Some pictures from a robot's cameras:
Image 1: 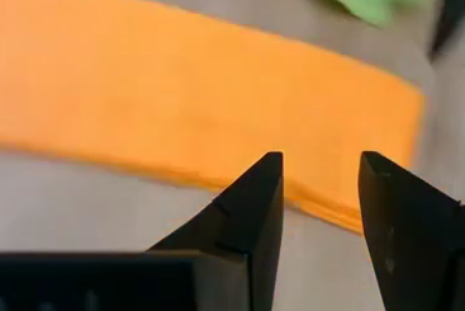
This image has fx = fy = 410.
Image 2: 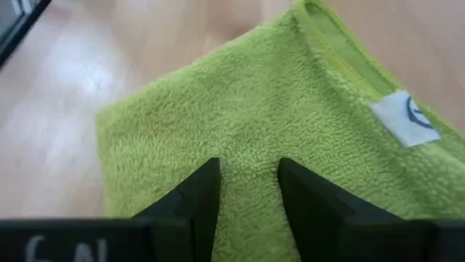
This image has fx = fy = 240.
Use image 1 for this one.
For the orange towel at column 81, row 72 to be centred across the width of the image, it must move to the right.
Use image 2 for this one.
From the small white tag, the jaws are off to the left as seen in the photo.
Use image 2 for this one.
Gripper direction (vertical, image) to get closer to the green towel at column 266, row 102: up.
